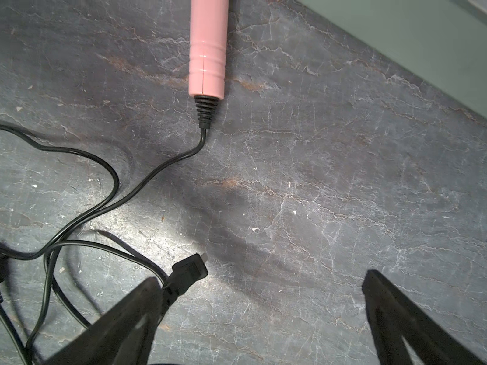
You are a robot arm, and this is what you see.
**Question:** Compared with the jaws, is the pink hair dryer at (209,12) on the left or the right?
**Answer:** left

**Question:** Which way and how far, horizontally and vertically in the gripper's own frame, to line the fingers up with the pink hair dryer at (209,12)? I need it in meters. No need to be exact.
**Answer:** left 0.05, then up 0.13

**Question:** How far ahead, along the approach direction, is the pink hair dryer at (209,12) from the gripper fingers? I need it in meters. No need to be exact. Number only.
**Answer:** 0.16

